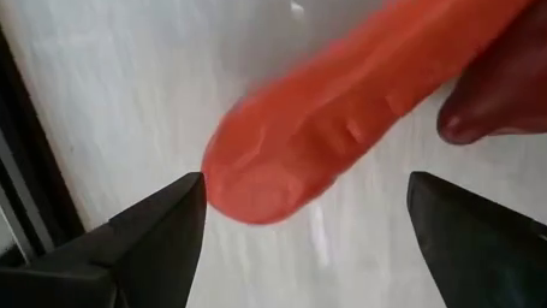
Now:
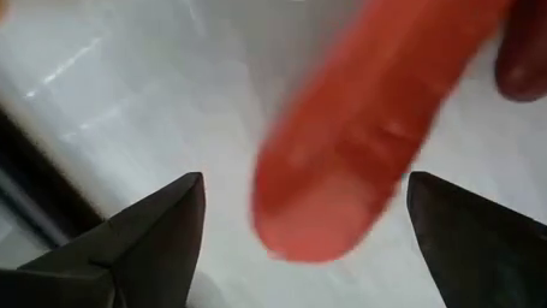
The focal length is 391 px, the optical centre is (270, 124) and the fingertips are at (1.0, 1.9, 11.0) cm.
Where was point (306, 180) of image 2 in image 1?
[266, 150]
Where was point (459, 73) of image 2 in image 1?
[417, 103]
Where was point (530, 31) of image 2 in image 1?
[474, 93]
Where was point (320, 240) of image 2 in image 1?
[258, 205]
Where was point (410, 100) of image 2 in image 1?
[371, 111]
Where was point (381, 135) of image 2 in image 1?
[342, 130]
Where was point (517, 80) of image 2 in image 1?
[454, 126]
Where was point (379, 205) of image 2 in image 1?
[316, 189]
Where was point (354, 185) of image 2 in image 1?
[305, 166]
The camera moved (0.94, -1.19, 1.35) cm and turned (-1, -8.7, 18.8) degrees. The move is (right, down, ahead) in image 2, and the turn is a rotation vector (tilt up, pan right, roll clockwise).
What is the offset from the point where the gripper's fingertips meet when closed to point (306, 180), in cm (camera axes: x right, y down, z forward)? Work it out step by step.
In image 1: (266, 150)
Lens distortion: small
With the camera's turn undone = (266, 150) rotated by (1, 8.7, -18.8) degrees = (332, 134)
Disparity in y = 134 - 180 = -46 px
Pixels from centre = 134 - 124 = 10 px
Depth = (focal length × move down - pixels from centre × move ahead) / disparity = (391 × (-1.19) - 10 × 1.35) / (-46) = (-465.29 - 13.5) / (-46) = -478.79 / (-46) = 10.4 cm
Right of the camera = (x - centre x) × depth / focal length = (306 - 270) × 10.4 / 391 = 1.0 cm
Down from the camera = (y - centre y) × depth / focal length = (180 - 124) × 10.4 / 391 = 1.5 cm
From the fingertips = (right, down, depth) - fingertips = (1.0, 1.5, 10.4) - (1.0, 1.9, 11.0) = (0.0, -0.4, -0.6) cm
Between the fingers? yes
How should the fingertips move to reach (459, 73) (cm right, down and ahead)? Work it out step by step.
In image 1: (417, 103)
Lens distortion: small
With the camera's turn undone = (417, 103) rotated by (1, 8.7, -18.8) degrees = (471, 35)
Disparity in y = 35 - 73 = -38 px
Pixels from centre = 35 - 124 = -89 px
Depth = (focal length × move down - pixels from centre × move ahead) / disparity = (391 × (-1.19) - (-89) × 1.35) / (-38) = (-465.29 - (-120.15)) / (-38) = -345.14 / (-38) = 9.1 cm
Right of the camera = (x - centre x) × depth / focal length = (459 - 270) × 9.1 / 391 = 4.4 cm
Down from the camera = (y - centre y) × depth / focal length = (73 - 124) × 9.1 / 391 = -1.2 cm
From the fingertips = (right, down, depth) - fingertips = (4.4, -1.2, 9.1) - (1.0, 1.9, 11.0) = (3.4, -3.1, -1.9) cm
Between the fingers? no
